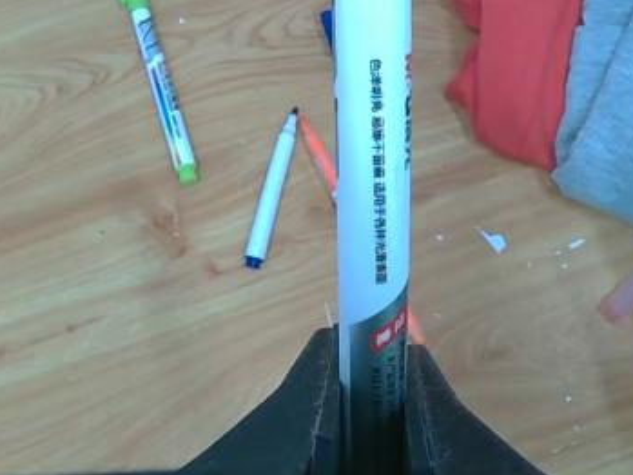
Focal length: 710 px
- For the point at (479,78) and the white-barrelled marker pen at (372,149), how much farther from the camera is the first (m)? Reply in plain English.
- How much farther the point at (479,78) is than the white-barrelled marker pen at (372,149) from the camera: 0.259m.
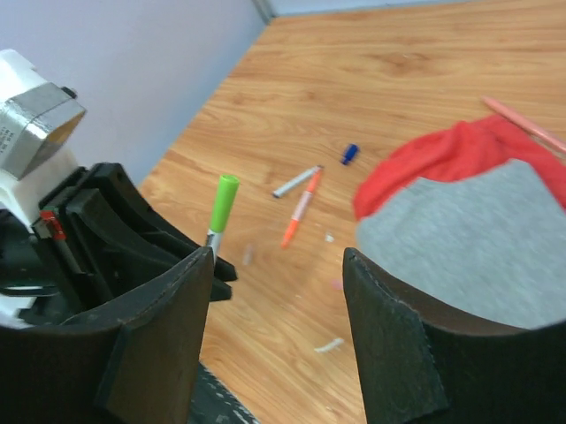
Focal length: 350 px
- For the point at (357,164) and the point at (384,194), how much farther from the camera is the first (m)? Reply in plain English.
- How much farther the point at (357,164) is than the point at (384,194) from the camera: 0.078m.
